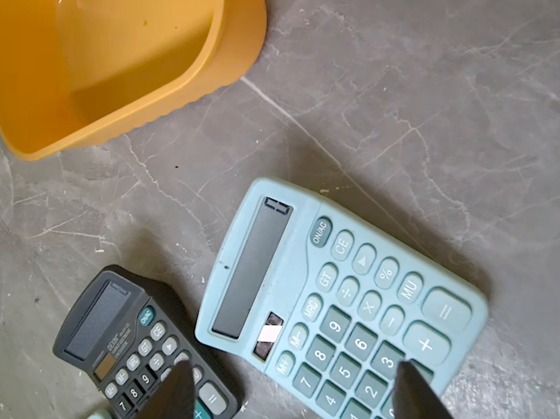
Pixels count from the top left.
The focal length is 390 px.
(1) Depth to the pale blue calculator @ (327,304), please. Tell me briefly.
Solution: Roughly 23.5 cm.
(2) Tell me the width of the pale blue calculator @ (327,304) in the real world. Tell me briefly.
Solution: I'd say 14.7 cm.
